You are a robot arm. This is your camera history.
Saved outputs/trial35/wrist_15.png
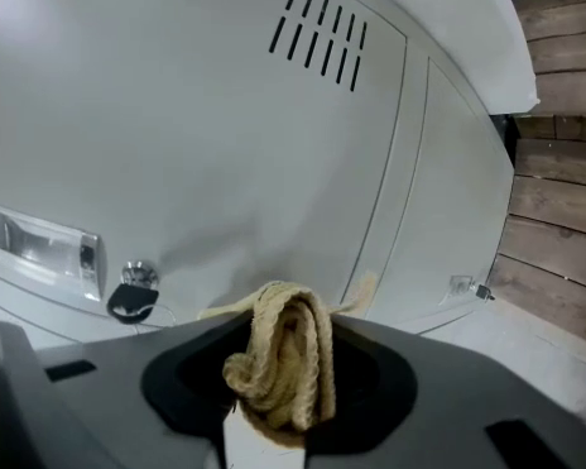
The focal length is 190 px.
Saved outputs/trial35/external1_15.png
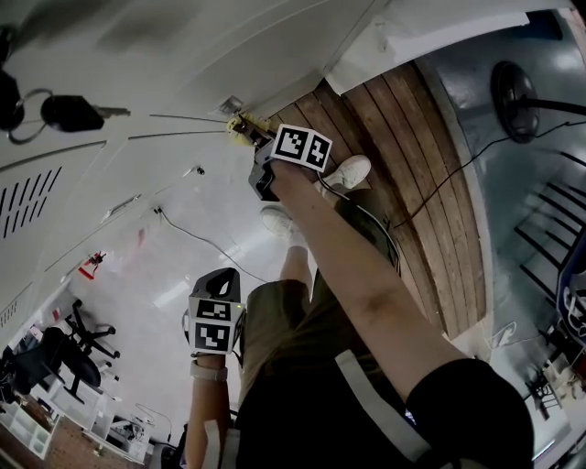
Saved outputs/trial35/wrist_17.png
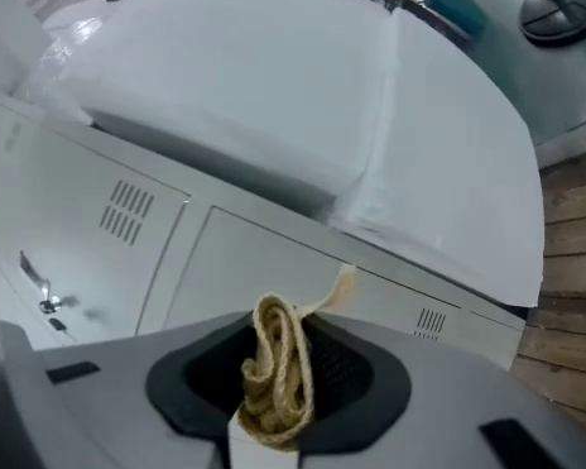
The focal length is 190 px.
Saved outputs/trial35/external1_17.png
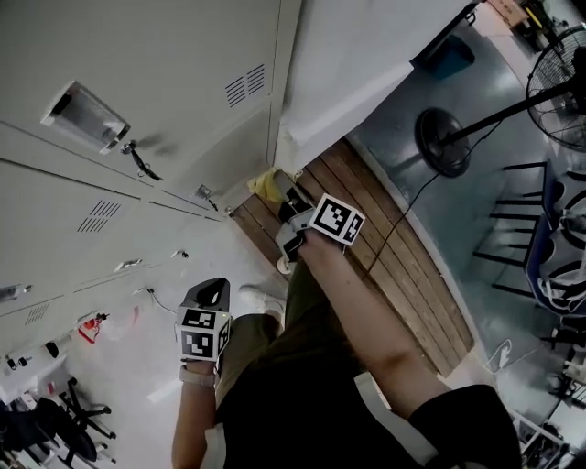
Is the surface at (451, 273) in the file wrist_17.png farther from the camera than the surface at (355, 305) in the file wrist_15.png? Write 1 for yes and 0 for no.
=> 1
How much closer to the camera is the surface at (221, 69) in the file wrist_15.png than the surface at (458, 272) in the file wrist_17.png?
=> 16.5 centimetres.
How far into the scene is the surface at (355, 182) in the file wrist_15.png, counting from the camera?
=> 11.8 centimetres.
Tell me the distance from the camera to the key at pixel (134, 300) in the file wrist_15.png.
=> 7.1 centimetres.
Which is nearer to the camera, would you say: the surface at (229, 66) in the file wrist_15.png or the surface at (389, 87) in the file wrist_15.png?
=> The surface at (229, 66) in the file wrist_15.png.
